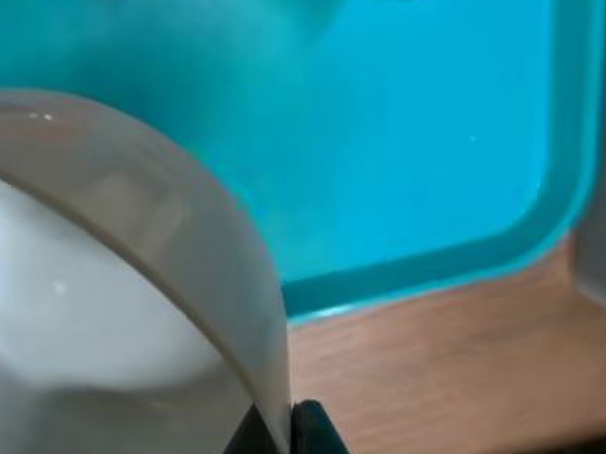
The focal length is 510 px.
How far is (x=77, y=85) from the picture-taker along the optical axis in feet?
0.635

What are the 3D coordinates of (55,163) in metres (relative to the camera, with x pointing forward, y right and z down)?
(0.071, -0.035, -0.009)

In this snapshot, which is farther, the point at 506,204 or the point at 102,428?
the point at 506,204

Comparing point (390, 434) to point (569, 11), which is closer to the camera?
point (569, 11)

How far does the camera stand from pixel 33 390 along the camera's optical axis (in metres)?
0.133

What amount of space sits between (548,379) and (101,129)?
287mm

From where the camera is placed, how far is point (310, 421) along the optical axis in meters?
0.080

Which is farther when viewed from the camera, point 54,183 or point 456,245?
point 456,245

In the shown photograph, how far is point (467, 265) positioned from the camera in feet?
0.800

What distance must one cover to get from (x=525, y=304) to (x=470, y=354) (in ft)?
0.129

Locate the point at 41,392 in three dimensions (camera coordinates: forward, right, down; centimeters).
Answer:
(13.4, -7.1, 4.5)

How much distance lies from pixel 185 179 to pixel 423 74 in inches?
6.18

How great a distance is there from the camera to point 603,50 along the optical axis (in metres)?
0.221

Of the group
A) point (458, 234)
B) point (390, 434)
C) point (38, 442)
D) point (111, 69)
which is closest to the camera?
point (38, 442)

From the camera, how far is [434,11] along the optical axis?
8.49 inches

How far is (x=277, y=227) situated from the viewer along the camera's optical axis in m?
0.228

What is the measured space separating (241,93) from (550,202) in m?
0.154

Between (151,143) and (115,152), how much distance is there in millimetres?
14

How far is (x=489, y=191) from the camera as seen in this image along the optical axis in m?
0.246

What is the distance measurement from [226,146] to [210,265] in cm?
14.0

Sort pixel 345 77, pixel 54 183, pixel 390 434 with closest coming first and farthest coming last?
pixel 54 183, pixel 345 77, pixel 390 434

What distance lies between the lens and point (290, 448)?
0.078m

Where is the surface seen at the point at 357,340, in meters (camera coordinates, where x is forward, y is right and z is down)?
(0.256, 0.027, 0.057)
